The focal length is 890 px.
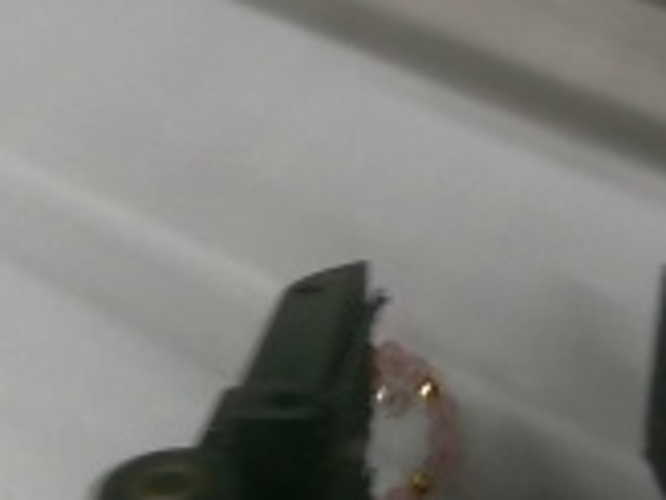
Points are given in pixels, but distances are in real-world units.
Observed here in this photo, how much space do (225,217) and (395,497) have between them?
0.06 meters

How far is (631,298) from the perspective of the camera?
0.436 ft

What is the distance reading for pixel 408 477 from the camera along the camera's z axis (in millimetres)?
120

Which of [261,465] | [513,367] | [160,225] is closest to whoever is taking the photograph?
[261,465]

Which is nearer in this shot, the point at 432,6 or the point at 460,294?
the point at 460,294

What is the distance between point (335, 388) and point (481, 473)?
0.05m

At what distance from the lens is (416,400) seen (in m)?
0.13

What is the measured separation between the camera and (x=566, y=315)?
0.13 meters

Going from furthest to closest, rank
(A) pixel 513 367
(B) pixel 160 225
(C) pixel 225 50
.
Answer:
(C) pixel 225 50
(B) pixel 160 225
(A) pixel 513 367

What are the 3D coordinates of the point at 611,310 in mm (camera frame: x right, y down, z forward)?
(43, 9, 132)

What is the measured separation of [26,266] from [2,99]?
0.124ft

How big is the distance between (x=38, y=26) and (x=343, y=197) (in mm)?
73

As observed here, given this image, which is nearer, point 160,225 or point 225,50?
point 160,225

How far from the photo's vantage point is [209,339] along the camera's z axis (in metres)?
0.14

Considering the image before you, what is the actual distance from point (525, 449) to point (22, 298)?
8.1cm

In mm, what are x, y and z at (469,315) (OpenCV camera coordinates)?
(21, 10, 134)

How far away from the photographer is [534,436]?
122 millimetres

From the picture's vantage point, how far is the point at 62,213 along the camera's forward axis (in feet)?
0.50

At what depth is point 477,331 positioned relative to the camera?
132mm

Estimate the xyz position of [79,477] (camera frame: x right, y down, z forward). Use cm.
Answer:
(-3.5, 3.2, 12.5)

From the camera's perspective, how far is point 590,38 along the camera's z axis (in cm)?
16.4

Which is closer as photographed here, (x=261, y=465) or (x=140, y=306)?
(x=261, y=465)
